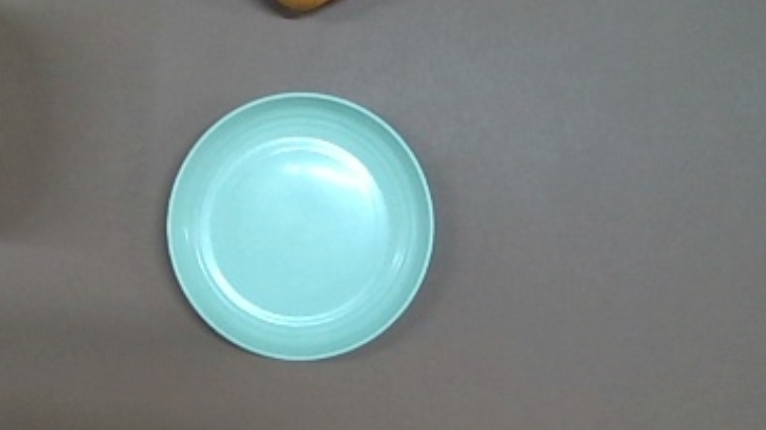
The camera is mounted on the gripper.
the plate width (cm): 19.8
